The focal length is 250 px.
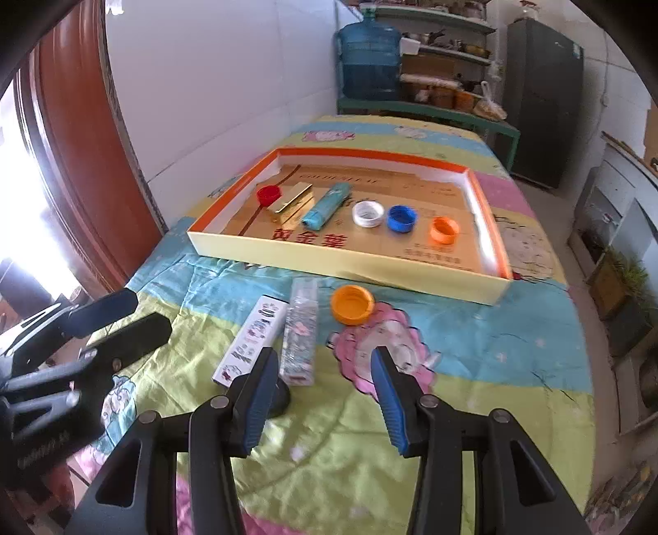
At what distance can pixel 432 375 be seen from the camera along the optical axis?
0.154m

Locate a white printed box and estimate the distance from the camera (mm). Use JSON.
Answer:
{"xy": [251, 336], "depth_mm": 173}

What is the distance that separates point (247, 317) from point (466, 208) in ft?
0.917

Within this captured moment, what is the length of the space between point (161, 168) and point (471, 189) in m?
0.409

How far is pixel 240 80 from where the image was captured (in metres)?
0.324

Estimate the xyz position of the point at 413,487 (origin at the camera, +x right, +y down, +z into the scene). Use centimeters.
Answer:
(5.1, 11.7, 10.7)

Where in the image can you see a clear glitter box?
(301,328)

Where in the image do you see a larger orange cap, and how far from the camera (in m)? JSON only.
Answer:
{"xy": [353, 304], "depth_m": 0.189}

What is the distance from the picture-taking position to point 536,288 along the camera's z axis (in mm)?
191

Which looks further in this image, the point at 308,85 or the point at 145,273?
the point at 308,85

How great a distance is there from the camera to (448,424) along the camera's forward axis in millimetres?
61

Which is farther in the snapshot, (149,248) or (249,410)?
(149,248)

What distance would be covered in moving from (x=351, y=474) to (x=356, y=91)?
1.207 metres

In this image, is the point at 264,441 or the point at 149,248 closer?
the point at 264,441

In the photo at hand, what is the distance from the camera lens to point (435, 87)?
0.752 m

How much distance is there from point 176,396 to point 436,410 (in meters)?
0.174

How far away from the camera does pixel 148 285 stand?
8.89 inches

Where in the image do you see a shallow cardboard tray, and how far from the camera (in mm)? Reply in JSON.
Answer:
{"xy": [329, 260], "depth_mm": 200}

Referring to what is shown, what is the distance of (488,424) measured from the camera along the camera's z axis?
58mm

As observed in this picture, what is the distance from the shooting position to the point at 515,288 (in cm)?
19.4

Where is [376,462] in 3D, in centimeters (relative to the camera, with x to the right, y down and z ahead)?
(2.9, 10.3, 12.1)
